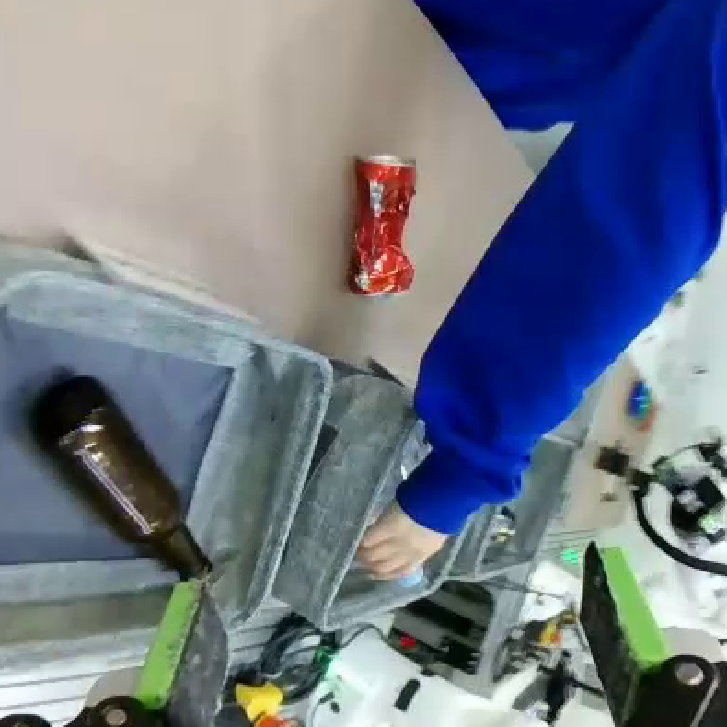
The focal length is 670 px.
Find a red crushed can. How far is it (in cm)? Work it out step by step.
Position in the image: (381, 227)
Opposite edges: (381, 157), (381, 295)
Size in the image = 295 − 157 = 138 px
Real size ≈ 12.1 cm
Depth = focal length × real size ÷ size in the image = 670 × 12.1 ÷ 138 = 58.7 cm
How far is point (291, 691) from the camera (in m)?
0.983
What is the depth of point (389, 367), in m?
0.701
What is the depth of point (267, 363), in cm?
50.5
